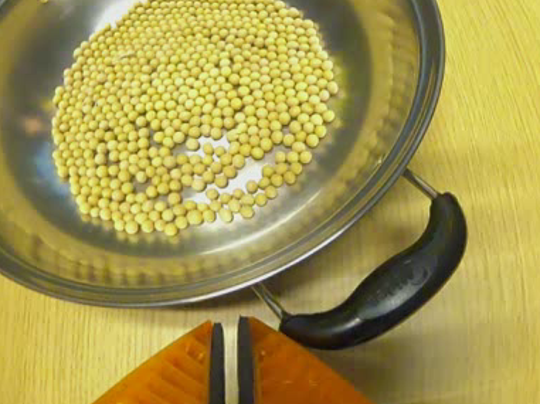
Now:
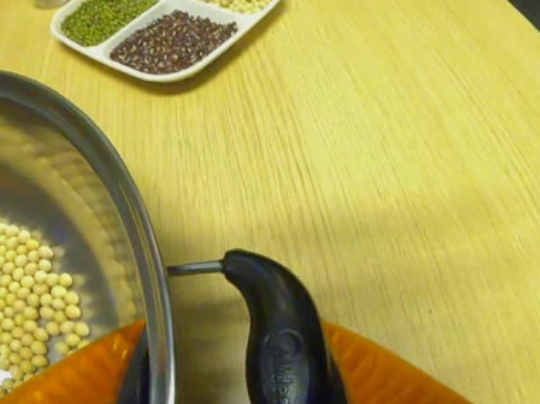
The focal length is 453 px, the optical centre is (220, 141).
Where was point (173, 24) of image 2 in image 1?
out of view
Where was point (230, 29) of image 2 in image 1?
out of view
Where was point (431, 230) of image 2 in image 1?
out of view
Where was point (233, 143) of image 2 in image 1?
out of view
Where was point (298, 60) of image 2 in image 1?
out of view
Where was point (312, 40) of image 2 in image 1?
out of view
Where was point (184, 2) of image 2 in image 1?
out of view
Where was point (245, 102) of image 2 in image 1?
out of view
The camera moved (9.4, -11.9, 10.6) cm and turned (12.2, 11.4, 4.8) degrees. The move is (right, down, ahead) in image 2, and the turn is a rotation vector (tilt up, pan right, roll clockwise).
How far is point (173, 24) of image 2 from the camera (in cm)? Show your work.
In image 1: out of view, so can't triangulate
Estimated depth ≈ 32.0 cm
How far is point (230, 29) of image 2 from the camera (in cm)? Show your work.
In image 1: out of view, so can't triangulate
Estimated depth ≈ 30.3 cm
